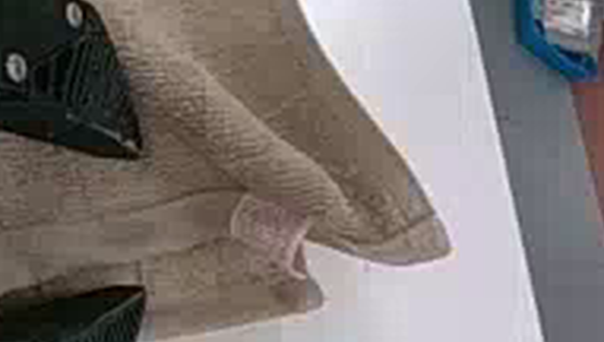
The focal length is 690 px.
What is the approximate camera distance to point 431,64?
342 mm

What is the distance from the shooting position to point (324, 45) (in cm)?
30.2

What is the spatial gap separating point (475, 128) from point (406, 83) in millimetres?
47

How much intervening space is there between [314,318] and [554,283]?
1588 millimetres

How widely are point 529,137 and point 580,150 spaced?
24.7cm

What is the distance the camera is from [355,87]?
306 mm

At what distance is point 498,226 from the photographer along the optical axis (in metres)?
0.330

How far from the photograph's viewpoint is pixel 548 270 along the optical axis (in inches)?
66.46

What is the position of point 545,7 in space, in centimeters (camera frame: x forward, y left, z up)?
(196.0, -70.9, 47.3)

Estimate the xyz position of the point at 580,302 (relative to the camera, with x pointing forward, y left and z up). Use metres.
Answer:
(1.724, -0.735, -0.345)

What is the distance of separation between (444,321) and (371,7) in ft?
0.495

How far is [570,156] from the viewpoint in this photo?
1934 mm

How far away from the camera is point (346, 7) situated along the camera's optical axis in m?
0.320

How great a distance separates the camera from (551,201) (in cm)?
180.5
